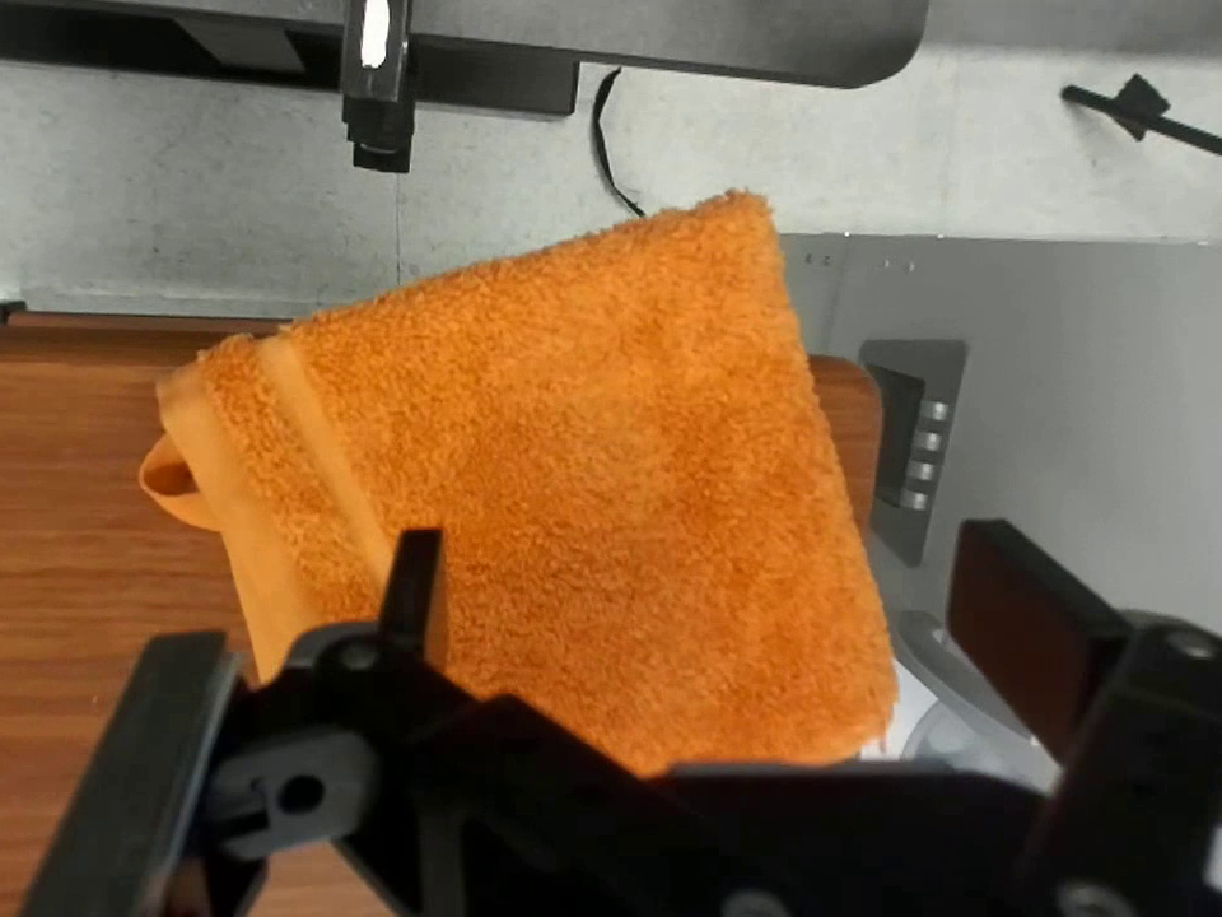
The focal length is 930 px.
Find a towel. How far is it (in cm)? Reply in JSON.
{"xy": [555, 405], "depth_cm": 25.3}
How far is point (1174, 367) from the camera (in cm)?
38.2
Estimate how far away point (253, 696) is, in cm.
11.4
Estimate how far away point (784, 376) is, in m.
0.264
